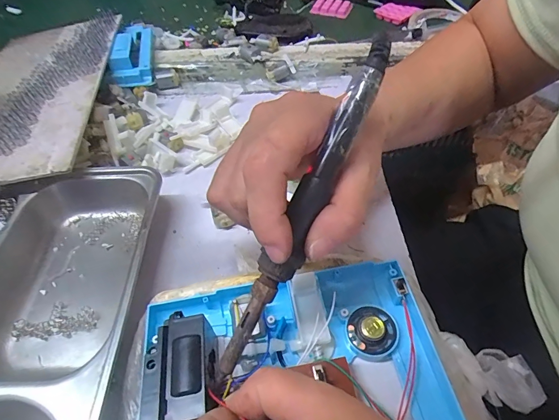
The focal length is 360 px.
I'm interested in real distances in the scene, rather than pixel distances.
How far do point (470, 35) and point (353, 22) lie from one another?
28.6 cm

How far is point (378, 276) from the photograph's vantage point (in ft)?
0.77

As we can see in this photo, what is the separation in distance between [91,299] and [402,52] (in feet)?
1.51

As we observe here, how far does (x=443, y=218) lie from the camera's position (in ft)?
3.06

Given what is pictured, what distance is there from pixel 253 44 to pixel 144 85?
0.484 feet

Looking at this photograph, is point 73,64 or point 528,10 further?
point 73,64

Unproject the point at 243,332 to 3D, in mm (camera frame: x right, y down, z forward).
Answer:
(-18, 61, 178)

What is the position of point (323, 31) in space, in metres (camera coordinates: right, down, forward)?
(0.064, -0.262, 0.523)

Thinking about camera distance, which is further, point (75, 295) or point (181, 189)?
point (181, 189)

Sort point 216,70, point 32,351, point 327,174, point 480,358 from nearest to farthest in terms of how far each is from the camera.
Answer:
point 327,174, point 480,358, point 32,351, point 216,70

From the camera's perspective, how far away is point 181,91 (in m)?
0.44

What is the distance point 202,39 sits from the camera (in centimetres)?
49.1

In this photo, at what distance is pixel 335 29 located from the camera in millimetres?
544

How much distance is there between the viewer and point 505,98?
1.136ft

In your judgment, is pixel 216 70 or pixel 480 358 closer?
pixel 480 358

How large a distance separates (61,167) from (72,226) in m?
0.06

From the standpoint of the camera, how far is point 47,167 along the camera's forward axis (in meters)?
0.28

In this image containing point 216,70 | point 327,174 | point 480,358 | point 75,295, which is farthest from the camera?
point 216,70

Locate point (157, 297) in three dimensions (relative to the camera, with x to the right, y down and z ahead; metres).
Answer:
(-0.080, 0.057, 0.233)

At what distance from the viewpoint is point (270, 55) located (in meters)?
0.46

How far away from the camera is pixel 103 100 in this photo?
0.38 metres

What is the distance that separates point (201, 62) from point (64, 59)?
0.15 metres

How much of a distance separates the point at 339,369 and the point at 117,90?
1.204ft
